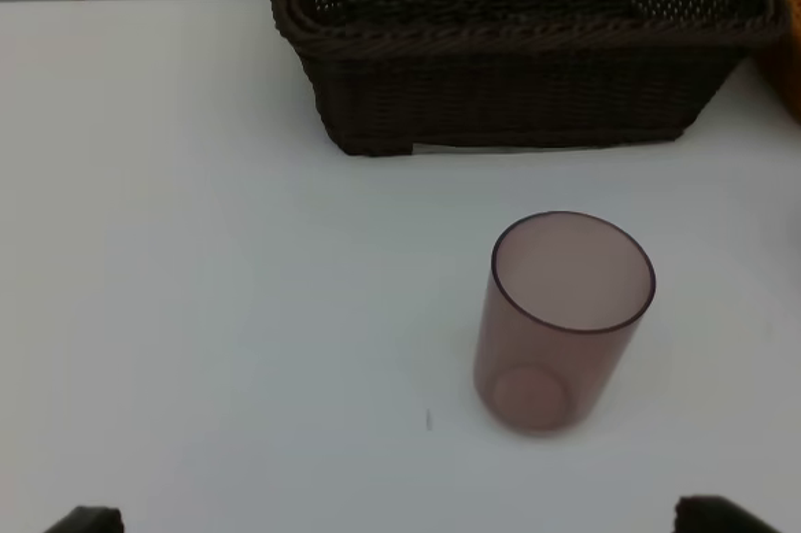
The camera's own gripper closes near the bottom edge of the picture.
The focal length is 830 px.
remaining end effector advance to the dark brown basket near (505, 88) (cm)	40
the dark brown basket near (505, 88) lateral displacement from the fingertips (cm)	right: 8
